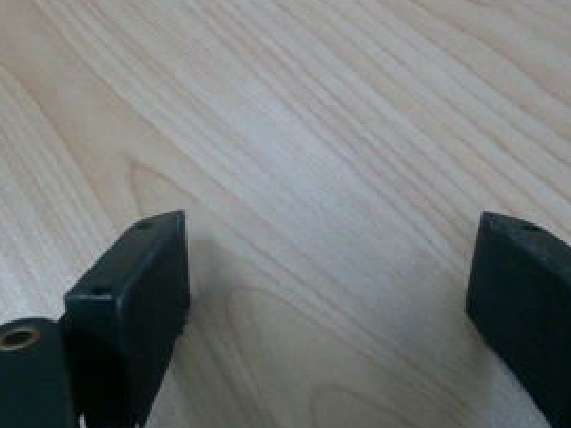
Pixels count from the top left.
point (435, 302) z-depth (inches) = 4.2
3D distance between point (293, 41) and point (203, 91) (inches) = 1.4
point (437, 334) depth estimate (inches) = 4.1
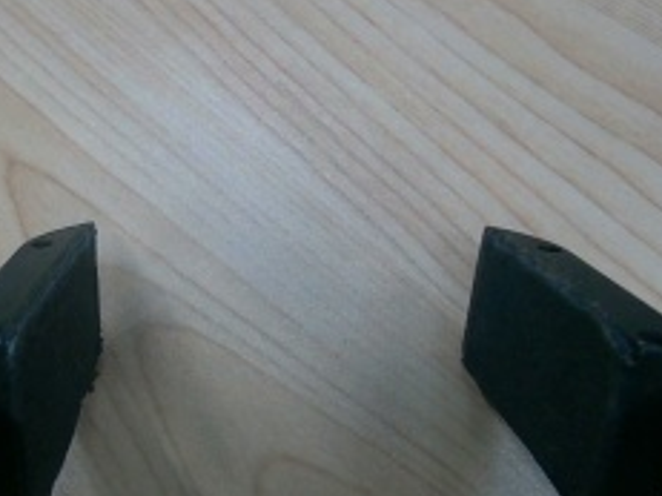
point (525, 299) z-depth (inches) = 3.3
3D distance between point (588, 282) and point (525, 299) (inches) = 0.3
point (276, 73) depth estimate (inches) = 5.5
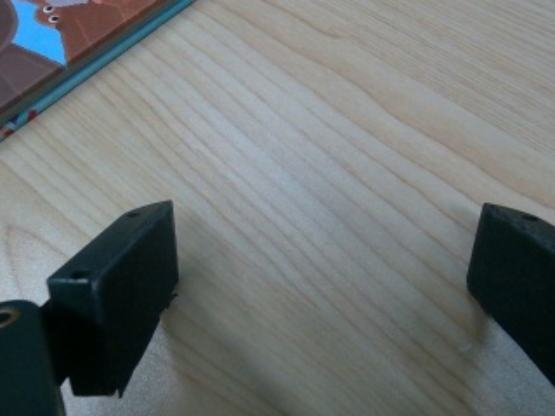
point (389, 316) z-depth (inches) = 3.8
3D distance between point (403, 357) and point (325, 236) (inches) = 1.5
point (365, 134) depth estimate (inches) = 4.9
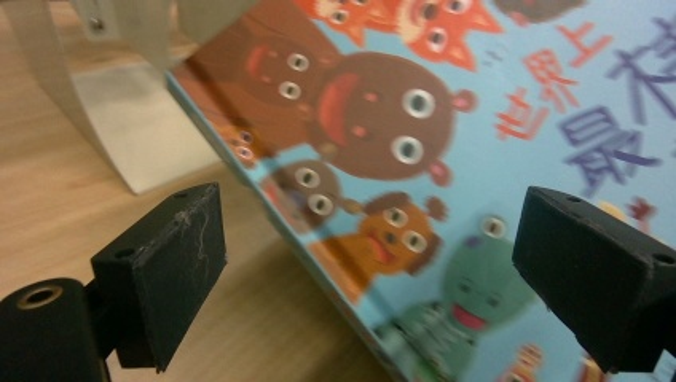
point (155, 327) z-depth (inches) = 2.5
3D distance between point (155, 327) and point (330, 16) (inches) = 3.9
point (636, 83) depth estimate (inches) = 4.4
